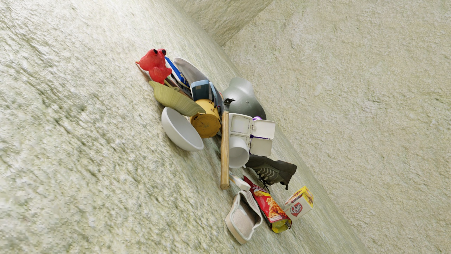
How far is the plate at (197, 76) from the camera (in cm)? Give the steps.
Opposite edges: (173, 58), (221, 102)
Actual size parallel to the image plane ≈ 24.0 cm
Size in the image = sqrt((221 - 173)^2 + (102 - 58)^2) = 65 px
Focal length ≈ 320 px
Distance = focal length * actual size / size in the image = 320 * 24.0 / 65 = 118.2 cm
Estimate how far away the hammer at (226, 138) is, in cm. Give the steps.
Opposite edges: (229, 98), (222, 189)
Actual size parallel to the image plane ≈ 28.7 cm
Size in the image = sqrt((229 - 222)^2 + (189 - 98)^2) = 91 px
Distance = focal length * actual size / size in the image = 320 * 28.7 / 91 = 100.9 cm
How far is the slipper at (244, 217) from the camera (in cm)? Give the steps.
Opposite edges: (249, 190), (241, 244)
Actual size parallel to the image plane ≈ 14.8 cm
Size in the image = sqrt((249 - 241)^2 + (244 - 190)^2) = 55 px
Distance = focal length * actual size / size in the image = 320 * 14.8 / 55 = 86.1 cm
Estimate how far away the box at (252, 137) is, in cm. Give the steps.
Opposite edges: (229, 127), (274, 136)
Actual size parallel to the image plane ≈ 16.5 cm
Size in the image = sqrt((274 - 229)^2 + (136 - 127)^2) = 46 px
Distance = focal length * actual size / size in the image = 320 * 16.5 / 46 = 114.8 cm
